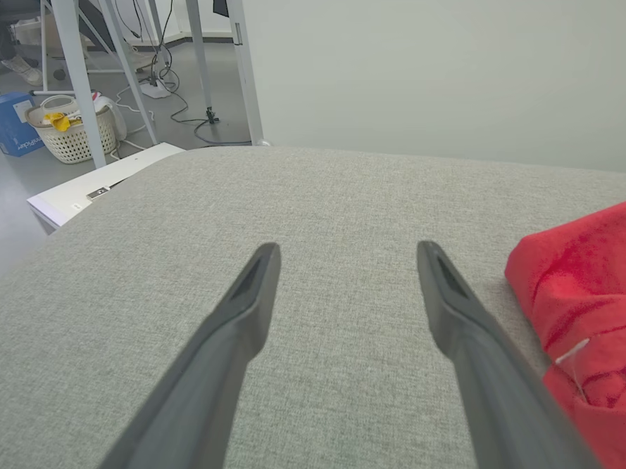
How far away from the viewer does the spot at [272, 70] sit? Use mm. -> The camera is 569 mm from the spot at [272, 70].
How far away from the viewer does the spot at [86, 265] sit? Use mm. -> The camera is 250 mm from the spot at [86, 265].
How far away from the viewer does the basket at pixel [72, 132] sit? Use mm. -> The camera is 1051 mm from the basket at pixel [72, 132].
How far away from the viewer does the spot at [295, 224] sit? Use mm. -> The camera is 259 mm from the spot at [295, 224].
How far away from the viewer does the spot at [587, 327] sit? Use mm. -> The camera is 128 mm from the spot at [587, 327].
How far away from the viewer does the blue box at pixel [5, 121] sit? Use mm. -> The camera is 1132 mm from the blue box at pixel [5, 121].
